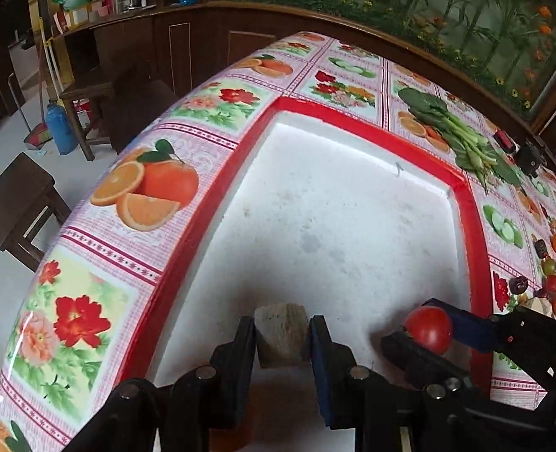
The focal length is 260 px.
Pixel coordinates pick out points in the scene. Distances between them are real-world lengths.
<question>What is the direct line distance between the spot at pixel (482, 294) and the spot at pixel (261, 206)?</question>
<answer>7.0 in.</answer>
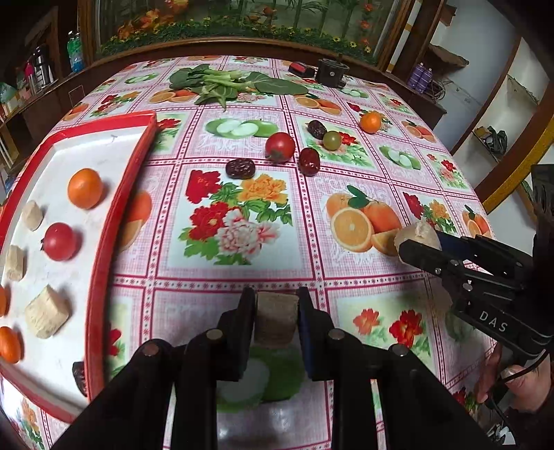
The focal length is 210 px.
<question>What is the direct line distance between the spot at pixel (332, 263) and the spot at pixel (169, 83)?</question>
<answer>16.4 in.</answer>
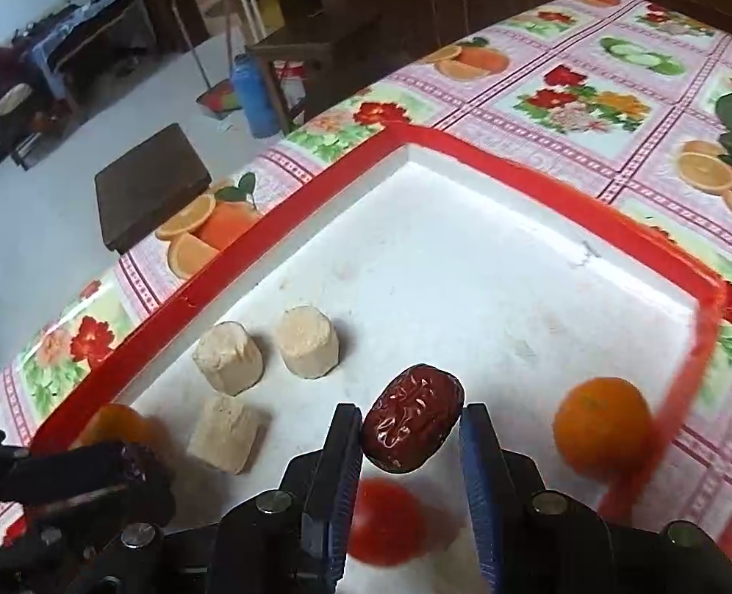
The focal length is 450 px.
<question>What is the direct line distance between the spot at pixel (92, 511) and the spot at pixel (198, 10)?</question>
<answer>151.1 in.</answer>
